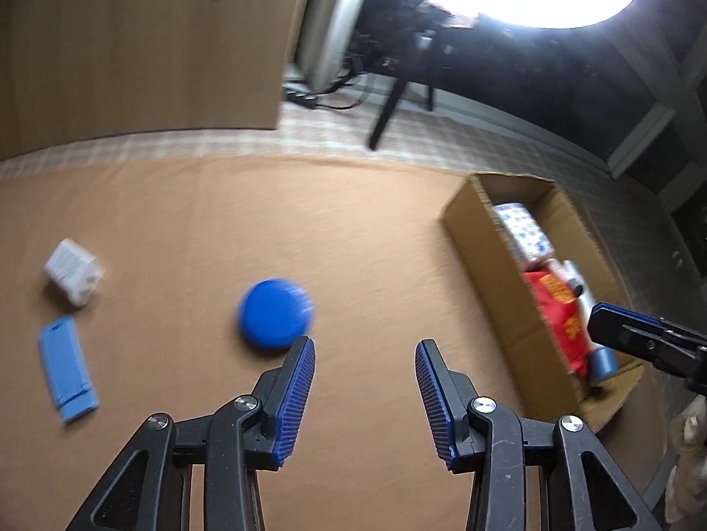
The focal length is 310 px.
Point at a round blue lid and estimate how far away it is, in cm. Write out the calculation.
Location: (275, 306)
Opposite edges: (237, 315), (313, 315)
Apparent size = 313 - 237 = 76 px
True size ≈ 5.2 cm
Distance = focal length * true size / apparent size = 310 * 5.2 / 76 = 21.2 cm
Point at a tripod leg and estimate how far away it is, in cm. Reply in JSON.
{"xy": [388, 115], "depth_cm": 32.3}
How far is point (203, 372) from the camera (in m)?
0.171
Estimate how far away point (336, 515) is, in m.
0.145
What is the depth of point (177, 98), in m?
0.246
